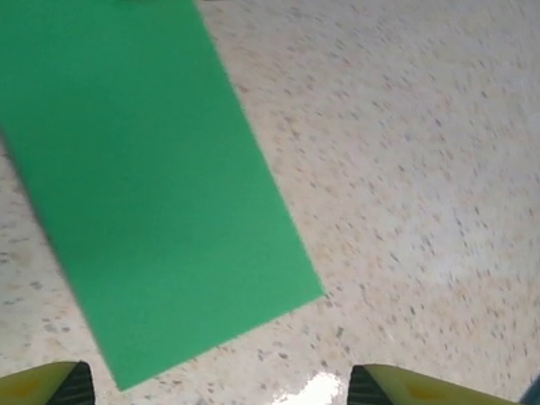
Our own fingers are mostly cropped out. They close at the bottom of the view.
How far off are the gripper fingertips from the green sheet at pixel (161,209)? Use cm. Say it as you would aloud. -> thirteen centimetres
